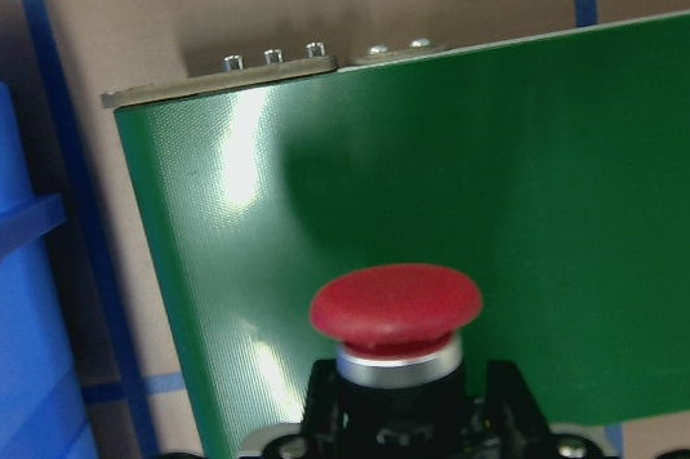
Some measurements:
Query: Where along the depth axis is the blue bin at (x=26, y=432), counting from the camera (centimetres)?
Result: 24.7 centimetres
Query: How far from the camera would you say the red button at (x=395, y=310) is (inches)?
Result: 5.5 inches
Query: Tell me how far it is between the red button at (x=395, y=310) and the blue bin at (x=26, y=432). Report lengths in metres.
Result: 0.198 metres
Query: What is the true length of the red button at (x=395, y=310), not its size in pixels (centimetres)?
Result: 4.2 centimetres
